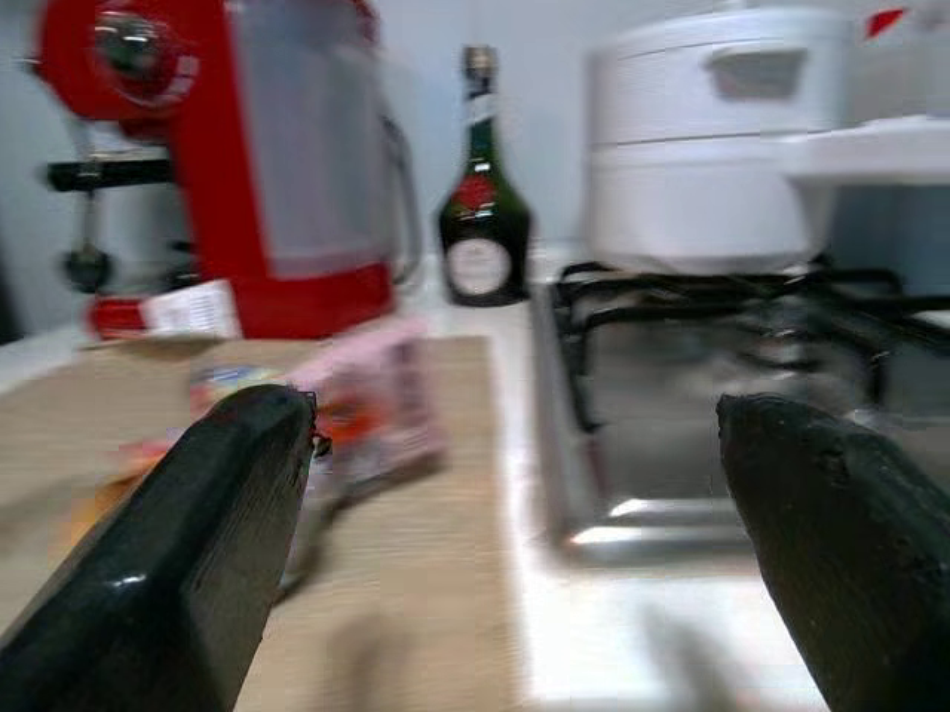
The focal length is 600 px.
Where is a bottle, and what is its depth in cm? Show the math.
Pixel: (483, 218)
Endpoints: (484, 46), (484, 306)
Size in pixels = 306 - 46 = 260 px
True size: about 22.9 cm
Distance from the camera = focal length * true size / size in pixels = 600 * 22.9 / 260 = 52.8 cm
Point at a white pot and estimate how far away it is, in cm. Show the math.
Pixel: (704, 206)
Endpoints: (587, 210), (832, 202)
Size in pixels = sqrt((832 - 587)^2 + (210 - 202)^2) = 245 px
True size: about 16.9 cm
Distance from the camera = focal length * true size / size in pixels = 600 * 16.9 / 245 = 41.4 cm
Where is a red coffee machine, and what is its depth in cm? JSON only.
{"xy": [259, 89], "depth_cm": 43.4}
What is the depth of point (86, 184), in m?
0.499
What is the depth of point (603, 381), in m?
0.311
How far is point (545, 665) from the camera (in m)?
0.152
